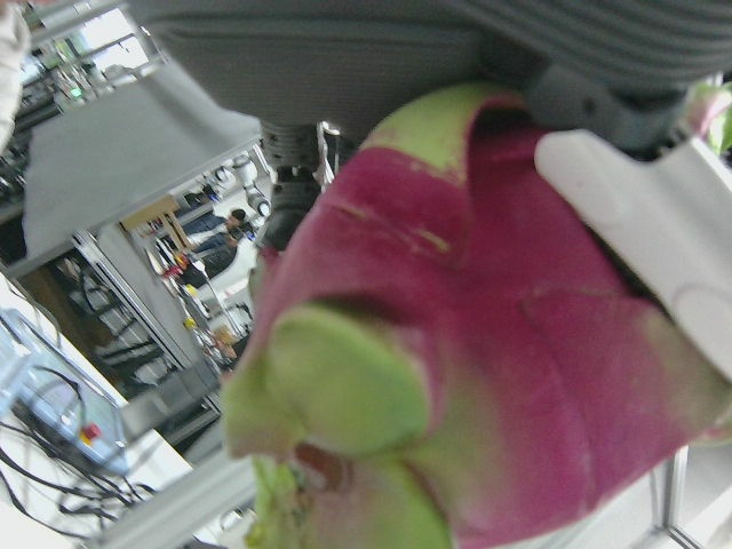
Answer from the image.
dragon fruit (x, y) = (x=492, y=367)
